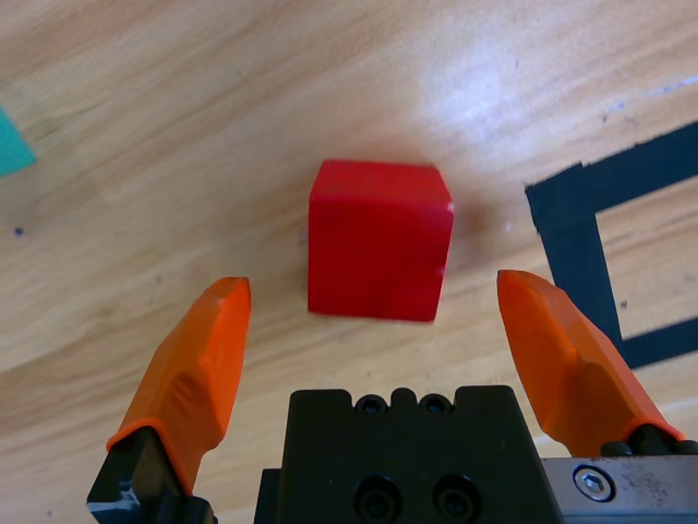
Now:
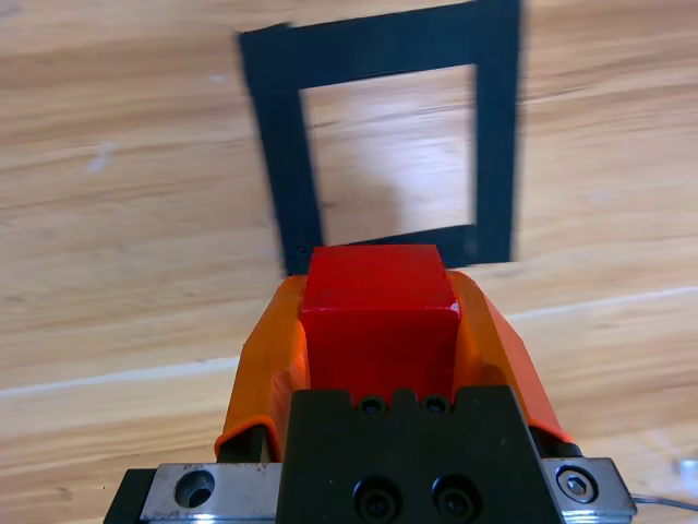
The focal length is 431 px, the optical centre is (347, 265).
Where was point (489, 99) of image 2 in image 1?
out of view
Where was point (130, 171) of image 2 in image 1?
hidden
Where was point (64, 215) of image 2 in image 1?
[379, 360]
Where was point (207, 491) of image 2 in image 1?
on the gripper
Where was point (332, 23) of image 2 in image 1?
[625, 150]
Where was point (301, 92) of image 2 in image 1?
[593, 217]
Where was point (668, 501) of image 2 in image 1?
out of view
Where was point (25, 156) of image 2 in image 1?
[346, 324]
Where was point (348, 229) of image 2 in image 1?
[643, 321]
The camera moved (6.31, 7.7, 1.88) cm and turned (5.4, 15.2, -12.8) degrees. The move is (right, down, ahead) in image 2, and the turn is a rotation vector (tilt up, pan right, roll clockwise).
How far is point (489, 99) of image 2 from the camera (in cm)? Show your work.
Match in image 1: out of view, so can't triangulate
Depth by eye ≈ 16.2 cm
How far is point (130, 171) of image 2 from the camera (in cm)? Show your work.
Match in image 1: hidden, so can't triangulate
Depth by eye ≈ 16.2 cm
